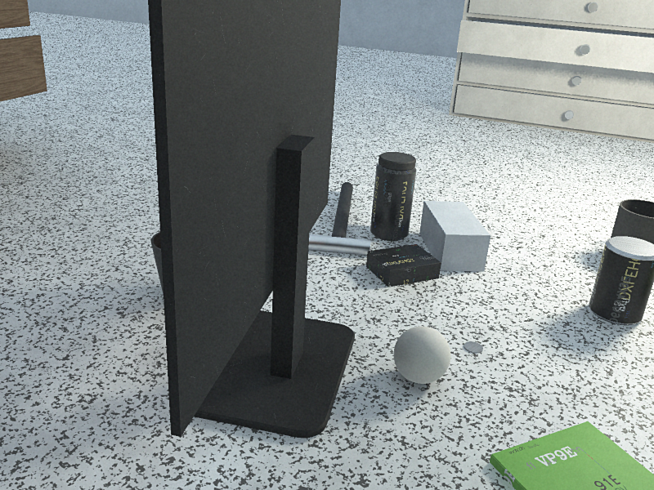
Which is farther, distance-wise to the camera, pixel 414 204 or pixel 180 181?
pixel 414 204

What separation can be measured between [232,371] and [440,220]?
0.47 m

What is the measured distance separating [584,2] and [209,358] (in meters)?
1.74

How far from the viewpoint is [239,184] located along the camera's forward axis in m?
0.53

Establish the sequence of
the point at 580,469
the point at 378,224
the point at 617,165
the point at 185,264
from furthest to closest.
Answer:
the point at 617,165, the point at 378,224, the point at 580,469, the point at 185,264

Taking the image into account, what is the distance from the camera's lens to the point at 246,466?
2.008 ft

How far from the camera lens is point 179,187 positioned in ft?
1.34

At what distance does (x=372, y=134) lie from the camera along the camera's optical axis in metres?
1.80

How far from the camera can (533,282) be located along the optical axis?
1008 millimetres

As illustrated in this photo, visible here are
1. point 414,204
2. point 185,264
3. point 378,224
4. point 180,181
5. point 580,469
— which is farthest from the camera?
point 414,204

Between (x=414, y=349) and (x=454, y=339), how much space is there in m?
0.14

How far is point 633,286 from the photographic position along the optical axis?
2.865 feet

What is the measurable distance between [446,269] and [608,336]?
26.1 cm

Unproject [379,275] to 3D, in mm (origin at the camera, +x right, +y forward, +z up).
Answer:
(82, 984, -48)

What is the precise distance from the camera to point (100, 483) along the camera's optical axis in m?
0.58

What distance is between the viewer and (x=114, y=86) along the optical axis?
2164 millimetres

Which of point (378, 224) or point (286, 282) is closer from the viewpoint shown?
point (286, 282)

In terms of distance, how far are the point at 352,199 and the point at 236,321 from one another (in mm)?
759

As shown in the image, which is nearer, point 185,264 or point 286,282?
point 185,264

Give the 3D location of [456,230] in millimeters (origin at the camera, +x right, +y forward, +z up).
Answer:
(208, 1015, 23)

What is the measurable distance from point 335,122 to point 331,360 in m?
1.24

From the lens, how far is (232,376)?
72.3 centimetres

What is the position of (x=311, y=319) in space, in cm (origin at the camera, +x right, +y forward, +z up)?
(-2.1, 84.6, -10.0)
